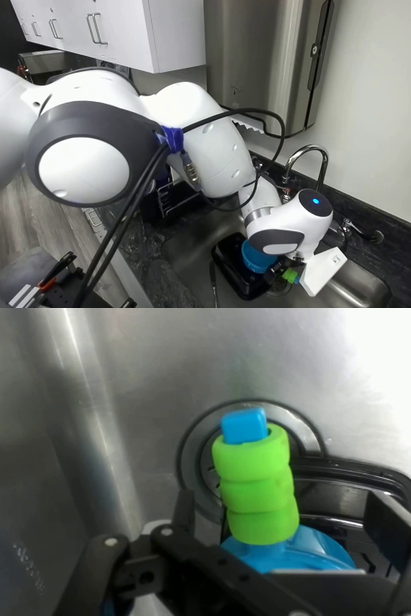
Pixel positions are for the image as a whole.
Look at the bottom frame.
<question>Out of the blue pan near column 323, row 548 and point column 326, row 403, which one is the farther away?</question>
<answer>Point column 326, row 403</answer>
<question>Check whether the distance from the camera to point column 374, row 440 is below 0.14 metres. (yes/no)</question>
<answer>No</answer>
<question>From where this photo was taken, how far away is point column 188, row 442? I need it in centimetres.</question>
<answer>About 23.9 centimetres</answer>
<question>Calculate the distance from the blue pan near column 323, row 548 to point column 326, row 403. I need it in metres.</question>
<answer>About 0.098 metres</answer>
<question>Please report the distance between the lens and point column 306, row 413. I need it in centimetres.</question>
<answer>About 21.5 centimetres</answer>
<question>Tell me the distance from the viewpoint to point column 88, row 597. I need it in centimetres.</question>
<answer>About 8.5 centimetres</answer>
